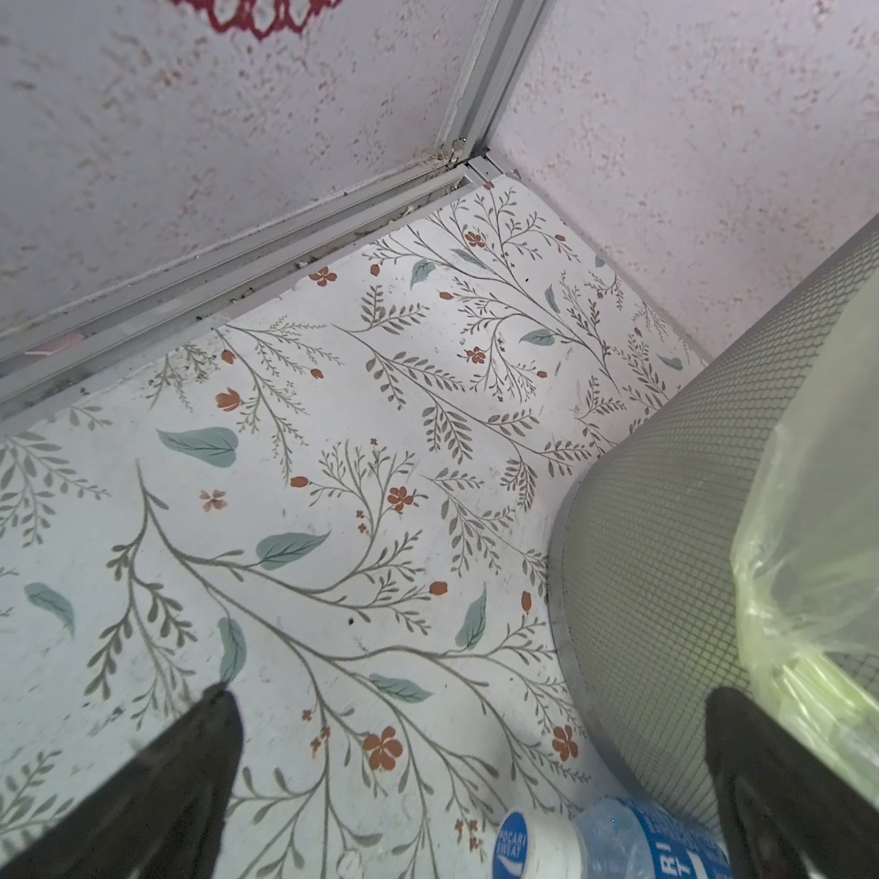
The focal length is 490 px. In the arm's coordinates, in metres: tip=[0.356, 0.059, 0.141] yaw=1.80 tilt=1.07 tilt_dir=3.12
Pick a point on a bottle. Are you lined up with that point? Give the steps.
Bottle: at (576, 844)
Where the gripper would land if lowered vertically: (347, 738)
Gap right in the picture ≈ 0.078 m
Gap up in the picture ≈ -0.032 m
Picture right, in the arm's axes = (cos(yaw), sin(yaw)) = (cos(1.80), sin(1.80)) = (-0.227, 0.974)
Picture up, in the arm's axes = (-sin(yaw), cos(yaw)) = (-0.974, -0.227)
Move = gap right × picture right + gap up × picture up = 0.078 × (-0.227, 0.974) + (-0.032) × (-0.974, -0.227) = (0.013, 0.083) m
Goal = tip + move = (0.356, 0.059) + (0.013, 0.083) = (0.369, 0.142) m
Length of the move = √(0.013² + 0.083²) = 0.084 m
Lined up (within 0.02 m)? 0.084 ≥ 0.02, so no
